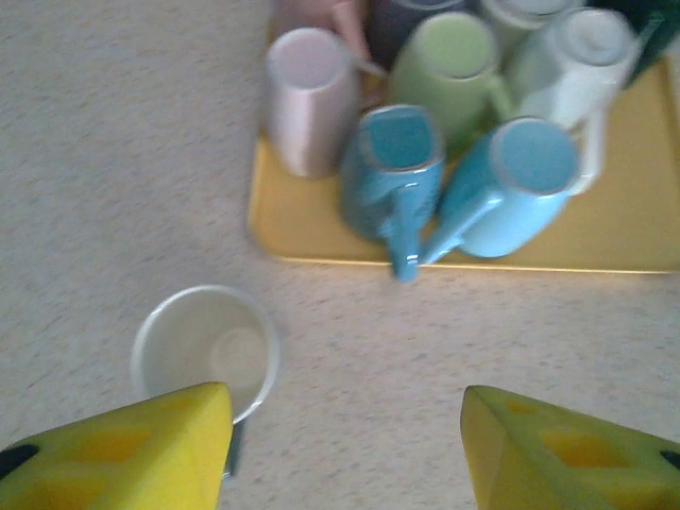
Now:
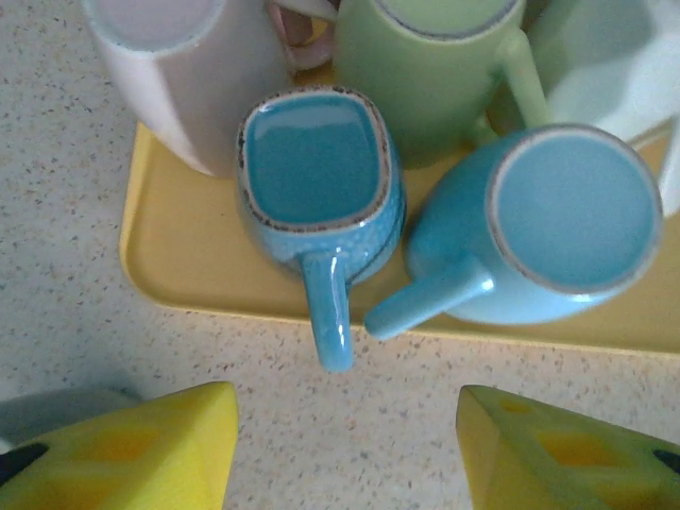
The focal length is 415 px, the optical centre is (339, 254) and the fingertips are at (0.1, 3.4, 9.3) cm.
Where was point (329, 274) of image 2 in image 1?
[408, 204]
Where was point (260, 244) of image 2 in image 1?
[363, 196]
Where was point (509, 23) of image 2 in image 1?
[491, 70]
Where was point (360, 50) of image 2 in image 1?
[413, 86]
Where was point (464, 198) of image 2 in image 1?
[476, 159]
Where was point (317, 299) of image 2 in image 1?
[398, 222]
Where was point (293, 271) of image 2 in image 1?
[380, 210]
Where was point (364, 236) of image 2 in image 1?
[426, 178]
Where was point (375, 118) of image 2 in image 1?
[428, 117]
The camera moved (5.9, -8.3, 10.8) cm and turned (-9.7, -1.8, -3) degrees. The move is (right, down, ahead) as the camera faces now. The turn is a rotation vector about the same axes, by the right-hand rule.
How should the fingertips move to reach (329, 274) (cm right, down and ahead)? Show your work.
Same point in image 1: (408, 204)
Lens distortion: small
Corrected for the turn = (408, 204) rotated by (9.7, 1.8, 3) degrees = (429, 134)
Shift in y = 134 - 274 = -140 px
Pixels from centre = 134 - 254 = -120 px
Depth = (focal length * move down - pixels from centre * move ahead) / shift = (415 * (-8.3) - (-120) * 10.8) / (-140) = (-3444.5 - (-1296)) / (-140) = -2148.5 / (-140) = 15.3 cm
Right of the camera = (x - centre x) * depth / focal length = (329 - 339) * 15.3 / 415 = -0.4 cm
Down from the camera = (y - centre y) * depth / focal length = (274 - 254) * 15.3 / 415 = 0.7 cm
Offset = (right, down, depth) - fingertips = (-0.4, 0.7, 15.3) - (0.1, 3.4, 9.3) = (-0.5, -2.7, 6.0) cm
Is that point where the fingertips would close? no
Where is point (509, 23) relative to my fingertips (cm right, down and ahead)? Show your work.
Same point in image 1: (491, 70)
Lens distortion: small
Corrected for the turn = (491, 70) rotated by (9.7, 1.8, 3) degrees = (534, -15)
Shift in y = -15 - 23 = -38 px
Pixels from centre = -15 - 254 = -269 px
Depth = (focal length * move down - pixels from centre * move ahead) / shift = (415 * (-8.3) - (-269) * 10.8) / (-38) = (-3444.5 - (-2905.2)) / (-38) = -539.3 / (-38) = 14.2 cm
Right of the camera = (x - centre x) * depth / focal length = (509 - 339) * 14.2 / 415 = 5.8 cm
Down from the camera = (y - centre y) * depth / focal length = (23 - 254) * 14.2 / 415 = -7.9 cm
Offset = (right, down, depth) - fingertips = (5.8, -7.9, 14.2) - (0.1, 3.4, 9.3) = (5.7, -11.3, 4.9) cm
Is that point where the fingertips would close? no
